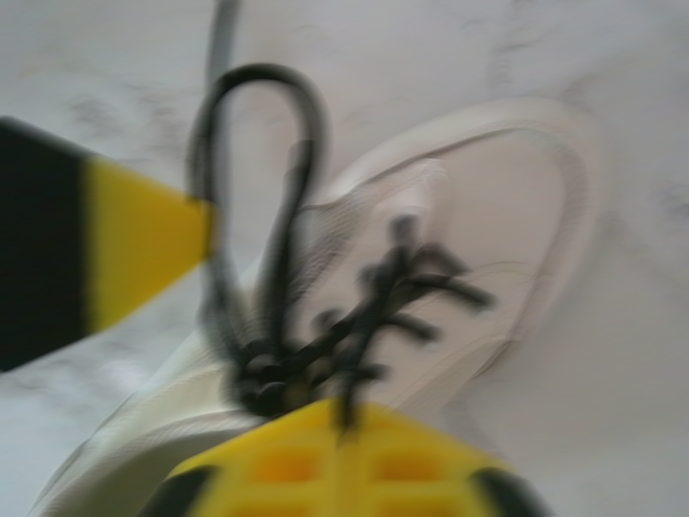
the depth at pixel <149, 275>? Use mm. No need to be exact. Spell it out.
Ninety millimetres
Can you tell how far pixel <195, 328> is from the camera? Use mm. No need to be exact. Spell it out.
One hundred eighty-nine millimetres
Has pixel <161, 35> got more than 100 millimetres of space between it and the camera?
Yes
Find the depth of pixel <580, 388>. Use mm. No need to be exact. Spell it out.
One hundred seventy millimetres
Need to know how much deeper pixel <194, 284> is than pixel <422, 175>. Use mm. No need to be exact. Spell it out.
Forty-nine millimetres
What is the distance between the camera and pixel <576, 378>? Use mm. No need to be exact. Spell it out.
One hundred seventy-one millimetres
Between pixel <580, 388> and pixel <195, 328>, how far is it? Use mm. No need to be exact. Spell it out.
One hundred sixty-five millimetres
